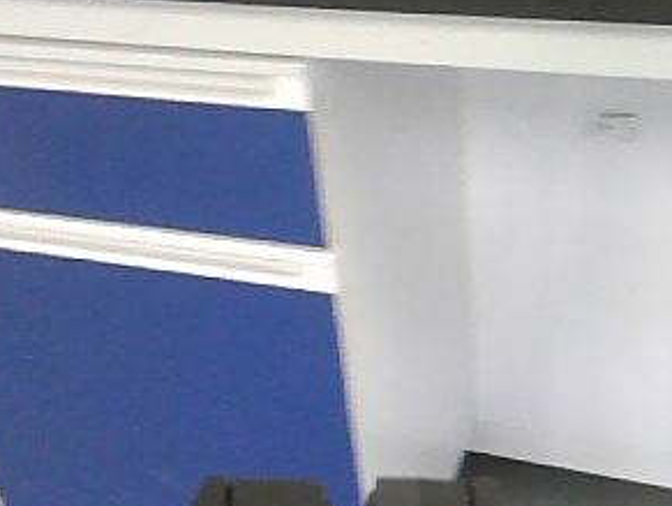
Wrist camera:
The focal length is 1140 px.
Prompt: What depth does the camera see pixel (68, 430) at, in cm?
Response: ~98.5 cm

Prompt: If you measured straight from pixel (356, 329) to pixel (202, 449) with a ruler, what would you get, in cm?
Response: ~19.1 cm

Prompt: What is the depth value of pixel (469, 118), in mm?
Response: ~1133 mm

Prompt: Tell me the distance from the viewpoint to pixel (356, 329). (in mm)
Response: ~841 mm

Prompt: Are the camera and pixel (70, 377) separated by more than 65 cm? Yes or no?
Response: Yes

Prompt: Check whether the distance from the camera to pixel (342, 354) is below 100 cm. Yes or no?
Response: Yes

